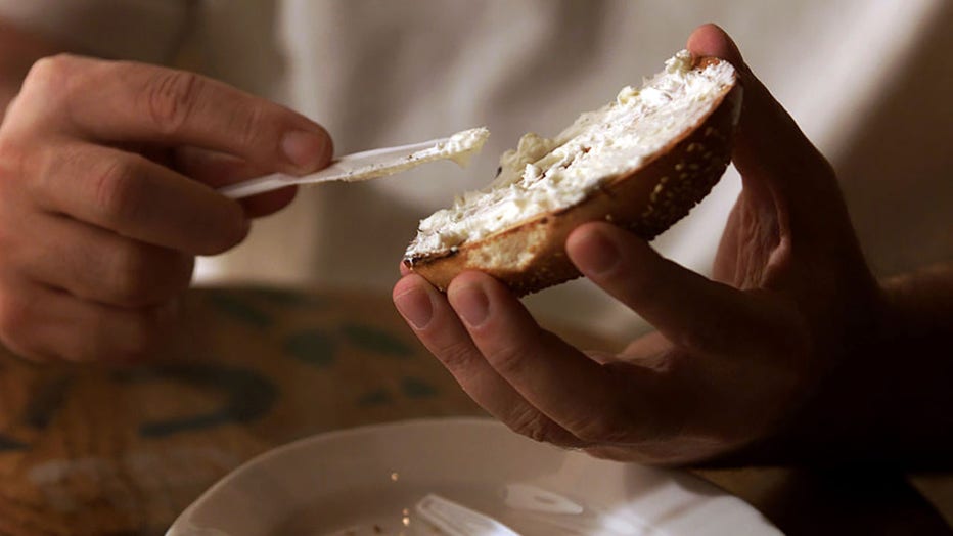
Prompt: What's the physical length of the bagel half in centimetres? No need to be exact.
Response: 10

